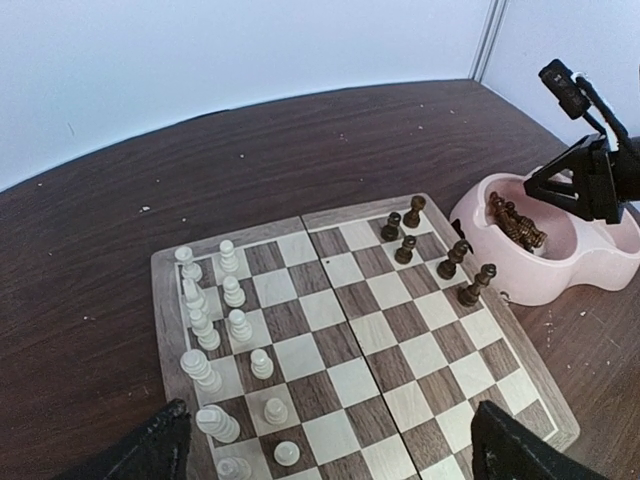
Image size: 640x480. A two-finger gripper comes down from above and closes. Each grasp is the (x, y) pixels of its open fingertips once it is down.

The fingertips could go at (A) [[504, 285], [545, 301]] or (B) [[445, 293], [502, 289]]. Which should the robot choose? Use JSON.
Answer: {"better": "B", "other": "misses"}

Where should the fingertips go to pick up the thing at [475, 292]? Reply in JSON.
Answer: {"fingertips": [[443, 282], [504, 296]]}

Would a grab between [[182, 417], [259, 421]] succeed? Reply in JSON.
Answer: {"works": true}

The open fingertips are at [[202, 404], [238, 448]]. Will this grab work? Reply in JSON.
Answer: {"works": true}

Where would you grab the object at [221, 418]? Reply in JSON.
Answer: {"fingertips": [[192, 421], [249, 430]]}

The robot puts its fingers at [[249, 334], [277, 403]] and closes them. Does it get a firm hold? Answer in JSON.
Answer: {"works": false, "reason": "blocked"}

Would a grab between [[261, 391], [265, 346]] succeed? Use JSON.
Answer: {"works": true}

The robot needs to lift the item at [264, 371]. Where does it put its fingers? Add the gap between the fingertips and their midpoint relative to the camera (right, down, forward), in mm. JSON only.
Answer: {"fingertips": [[260, 390], [265, 347]], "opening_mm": 32, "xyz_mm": [-45, 80, 215]}

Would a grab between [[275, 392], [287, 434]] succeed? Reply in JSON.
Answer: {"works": true}

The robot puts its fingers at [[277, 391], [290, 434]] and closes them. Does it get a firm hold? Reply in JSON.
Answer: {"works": true}

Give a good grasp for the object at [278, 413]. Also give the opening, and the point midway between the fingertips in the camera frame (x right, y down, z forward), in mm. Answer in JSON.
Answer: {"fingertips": [[271, 396], [282, 433]], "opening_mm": 26, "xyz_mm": [-34, 105, 196]}

